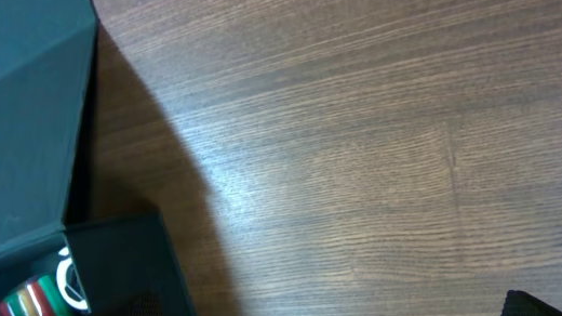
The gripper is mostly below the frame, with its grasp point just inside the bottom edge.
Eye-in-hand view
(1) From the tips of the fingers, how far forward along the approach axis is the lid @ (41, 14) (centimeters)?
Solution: 25.8 cm
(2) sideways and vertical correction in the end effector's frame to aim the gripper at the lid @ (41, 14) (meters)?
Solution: Left: 0.254 m, then up: 0.074 m
